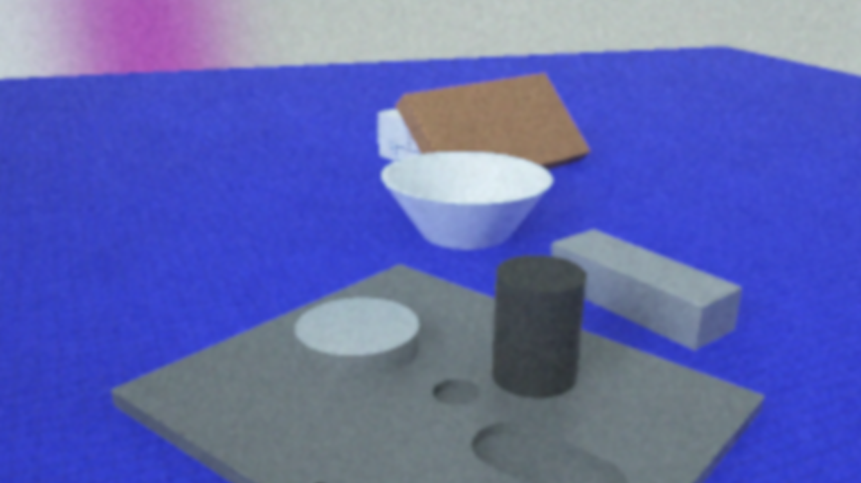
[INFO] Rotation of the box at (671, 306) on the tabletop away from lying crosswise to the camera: 53 degrees
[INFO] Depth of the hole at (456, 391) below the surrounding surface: 0.5 cm
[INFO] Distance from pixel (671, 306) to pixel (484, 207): 12.8 cm
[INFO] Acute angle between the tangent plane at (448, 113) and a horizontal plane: 45 degrees
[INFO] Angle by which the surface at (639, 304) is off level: 90 degrees
